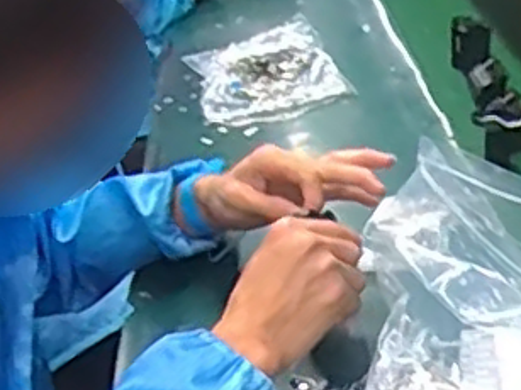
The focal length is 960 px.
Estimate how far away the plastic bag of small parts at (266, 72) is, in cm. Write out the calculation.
Edge pixels: (202, 114), (338, 67)
Real size ≈ 19.6 cm
Size in the image = √((338 − 202)² + (114 − 67)²) = 144 px
Distance from the camera = focal length × real size ÷ size in the image = 960 × 19.6 ÷ 144 = 130.7 cm
